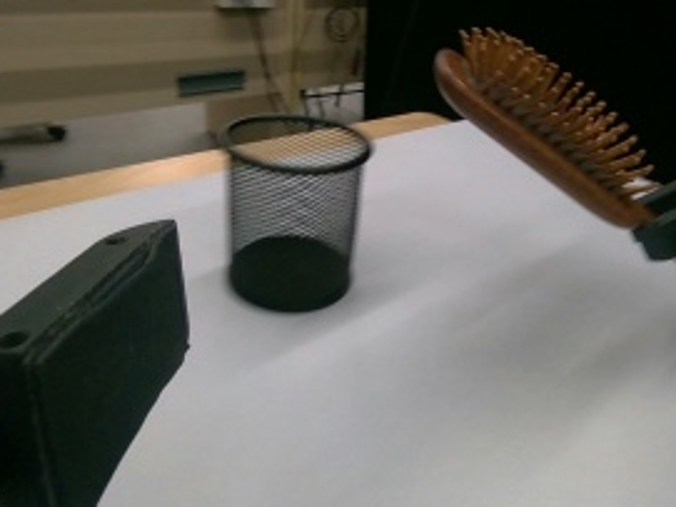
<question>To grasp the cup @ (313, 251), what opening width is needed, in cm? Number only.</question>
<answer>7.3</answer>
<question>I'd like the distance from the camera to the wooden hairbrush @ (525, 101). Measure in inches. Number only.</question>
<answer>9.8</answer>
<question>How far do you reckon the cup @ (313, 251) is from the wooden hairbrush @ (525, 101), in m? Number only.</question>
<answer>0.142</answer>
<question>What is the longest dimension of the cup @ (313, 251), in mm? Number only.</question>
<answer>124</answer>
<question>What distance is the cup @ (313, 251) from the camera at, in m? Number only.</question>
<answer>0.310</answer>
